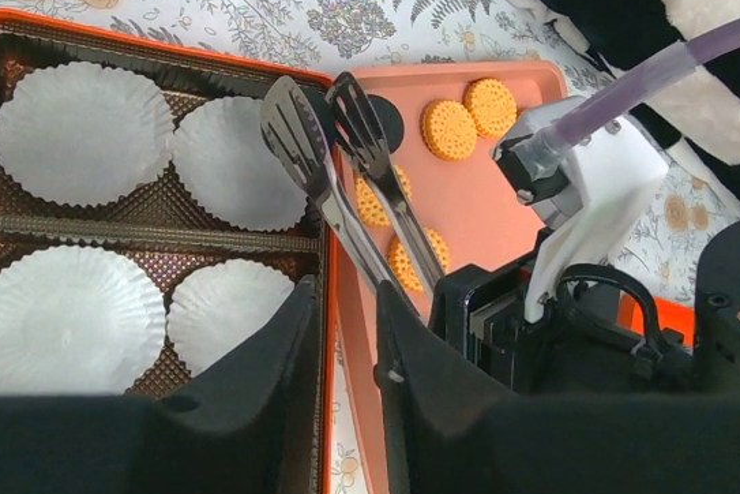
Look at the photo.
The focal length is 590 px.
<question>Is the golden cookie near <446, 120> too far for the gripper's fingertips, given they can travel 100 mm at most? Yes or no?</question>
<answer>yes</answer>
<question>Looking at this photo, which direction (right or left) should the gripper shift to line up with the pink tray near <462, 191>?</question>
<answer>right</answer>
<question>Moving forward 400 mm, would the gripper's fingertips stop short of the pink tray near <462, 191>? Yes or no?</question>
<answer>no</answer>
